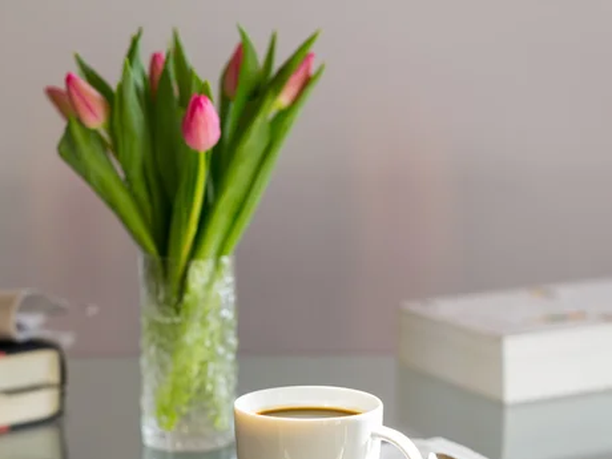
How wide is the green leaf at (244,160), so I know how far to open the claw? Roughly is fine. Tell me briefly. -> Looks like 3 cm.
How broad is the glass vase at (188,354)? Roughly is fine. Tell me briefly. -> That'd be about 7 cm.
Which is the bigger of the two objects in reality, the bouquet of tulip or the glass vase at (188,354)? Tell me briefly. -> The bouquet of tulip is bigger in reality.
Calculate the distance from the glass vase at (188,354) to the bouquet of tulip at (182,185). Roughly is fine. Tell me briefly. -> They're about 12 cm apart.
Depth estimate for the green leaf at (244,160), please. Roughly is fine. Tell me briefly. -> Roughly 123 cm from the viewpoint.
